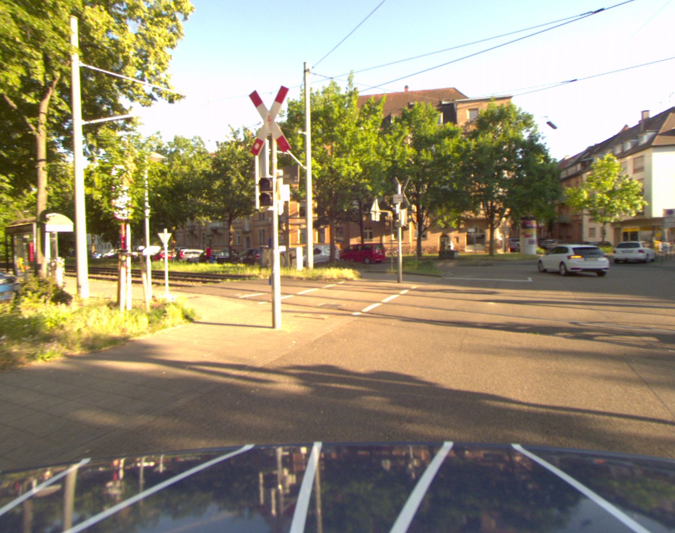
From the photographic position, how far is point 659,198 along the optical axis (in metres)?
46.1

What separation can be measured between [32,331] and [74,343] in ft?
3.30

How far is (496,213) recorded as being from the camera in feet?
132

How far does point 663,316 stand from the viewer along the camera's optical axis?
847cm

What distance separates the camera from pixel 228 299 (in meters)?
12.3

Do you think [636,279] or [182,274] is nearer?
[636,279]

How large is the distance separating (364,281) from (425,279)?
334cm

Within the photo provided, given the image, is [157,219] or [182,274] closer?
[182,274]

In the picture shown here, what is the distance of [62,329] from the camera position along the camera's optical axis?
678cm

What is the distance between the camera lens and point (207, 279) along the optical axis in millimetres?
20176

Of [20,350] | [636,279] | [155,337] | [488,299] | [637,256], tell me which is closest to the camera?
[20,350]

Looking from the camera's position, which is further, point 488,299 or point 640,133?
point 640,133

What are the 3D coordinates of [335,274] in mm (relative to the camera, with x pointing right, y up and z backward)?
(-143, -349, -16538)

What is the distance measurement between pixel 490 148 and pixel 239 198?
20355 mm

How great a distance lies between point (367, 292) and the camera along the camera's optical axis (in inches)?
504

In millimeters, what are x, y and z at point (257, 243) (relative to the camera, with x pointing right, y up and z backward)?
(-12231, 3593, -57876)

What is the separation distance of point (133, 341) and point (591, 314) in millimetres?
9368

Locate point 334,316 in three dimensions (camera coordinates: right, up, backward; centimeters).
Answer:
(-8, -114, -893)

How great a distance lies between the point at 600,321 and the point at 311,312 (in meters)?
6.20

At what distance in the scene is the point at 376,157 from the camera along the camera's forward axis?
80.1 ft

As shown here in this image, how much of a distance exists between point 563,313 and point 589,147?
78.3 meters

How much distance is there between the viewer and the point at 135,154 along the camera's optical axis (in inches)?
333

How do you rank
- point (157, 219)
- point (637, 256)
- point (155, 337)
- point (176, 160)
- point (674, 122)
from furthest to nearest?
point (674, 122), point (176, 160), point (157, 219), point (637, 256), point (155, 337)
